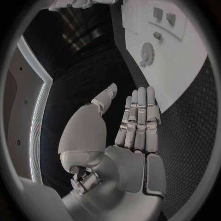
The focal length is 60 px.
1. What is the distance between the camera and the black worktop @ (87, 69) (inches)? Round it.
approx. 40 in
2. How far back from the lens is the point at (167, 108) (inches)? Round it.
approx. 5 in
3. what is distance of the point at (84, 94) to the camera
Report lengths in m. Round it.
approx. 0.84 m
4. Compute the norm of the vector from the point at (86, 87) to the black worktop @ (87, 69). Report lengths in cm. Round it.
approx. 36 cm
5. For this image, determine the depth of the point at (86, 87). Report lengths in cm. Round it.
approx. 89 cm
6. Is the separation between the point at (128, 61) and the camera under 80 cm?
yes
